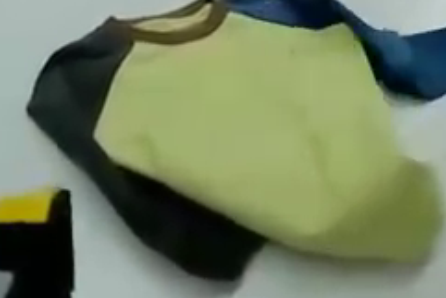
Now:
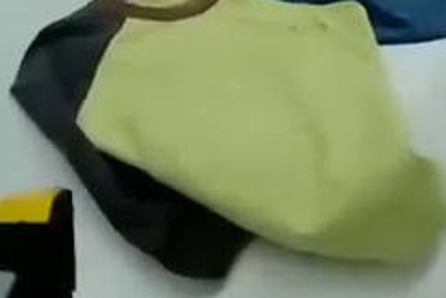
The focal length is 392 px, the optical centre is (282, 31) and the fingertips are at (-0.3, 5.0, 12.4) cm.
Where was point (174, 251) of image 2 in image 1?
[190, 254]
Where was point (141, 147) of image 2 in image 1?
[155, 160]
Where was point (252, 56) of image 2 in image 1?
[254, 76]
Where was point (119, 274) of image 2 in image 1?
[136, 276]
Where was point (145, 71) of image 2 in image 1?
[155, 91]
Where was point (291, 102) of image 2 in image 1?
[292, 118]
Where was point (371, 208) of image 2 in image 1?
[371, 210]
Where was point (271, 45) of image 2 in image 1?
[270, 66]
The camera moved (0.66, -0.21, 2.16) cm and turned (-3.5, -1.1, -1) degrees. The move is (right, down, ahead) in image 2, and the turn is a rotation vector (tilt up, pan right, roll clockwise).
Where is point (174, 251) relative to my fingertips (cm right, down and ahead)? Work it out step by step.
Match in image 1: (190, 254)
Lens distortion: significant, but it mostly cancels in the depth
Without the rotation = (190, 254) rotated by (3.5, 1.1, 1) degrees = (197, 221)
Disparity in y = 221 - 251 = -30 px
Pixels from centre = 221 - 31 = 190 px
Depth = (focal length * move down - pixels from centre * move ahead) / disparity = (392 * (-0.21) - 190 * 2.16) / (-30) = (-82.32 - 410.4) / (-30) = -492.72 / (-30) = 16.4 cm
Right of the camera ~ -5.2 cm
Down from the camera ~ 10.7 cm
Offset = (right, down, depth) - fingertips = (-5.2, 10.7, 16.4) - (-0.3, 5.0, 12.4) = (-4.9, 5.7, 4.0) cm
Would the fingertips close on that exact spot? no
